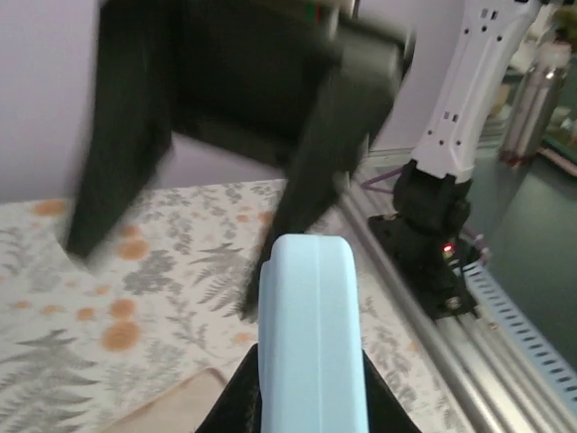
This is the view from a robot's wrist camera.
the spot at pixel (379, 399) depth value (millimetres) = 66
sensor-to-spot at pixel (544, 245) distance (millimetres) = 635
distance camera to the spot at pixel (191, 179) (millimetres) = 755
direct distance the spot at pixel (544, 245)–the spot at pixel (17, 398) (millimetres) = 693
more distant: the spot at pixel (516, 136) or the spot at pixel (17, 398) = spot at pixel (516, 136)
